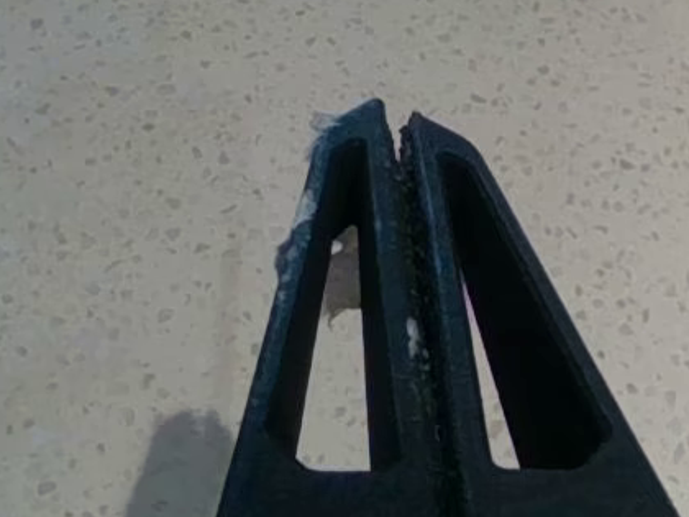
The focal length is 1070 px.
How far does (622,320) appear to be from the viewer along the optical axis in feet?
0.959

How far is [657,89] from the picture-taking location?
32.8 cm

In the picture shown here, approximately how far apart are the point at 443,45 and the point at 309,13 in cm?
4.4

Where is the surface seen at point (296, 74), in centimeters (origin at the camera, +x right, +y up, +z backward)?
(-1.5, 5.8, -32.8)

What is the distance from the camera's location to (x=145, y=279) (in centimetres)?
29.5

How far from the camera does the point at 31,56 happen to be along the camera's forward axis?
12.94 inches

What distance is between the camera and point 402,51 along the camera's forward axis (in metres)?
0.333

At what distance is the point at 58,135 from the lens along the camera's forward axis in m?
0.316

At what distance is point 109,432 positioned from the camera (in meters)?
0.275

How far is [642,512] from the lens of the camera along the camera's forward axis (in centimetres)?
8.5

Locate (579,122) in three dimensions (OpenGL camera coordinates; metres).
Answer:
(0.071, 0.041, -0.321)

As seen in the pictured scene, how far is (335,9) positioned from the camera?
34.0 cm

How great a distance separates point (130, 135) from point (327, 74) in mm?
63

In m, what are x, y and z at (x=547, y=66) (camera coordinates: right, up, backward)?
(0.063, 0.060, -0.331)

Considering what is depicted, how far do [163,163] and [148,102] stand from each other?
0.023 metres
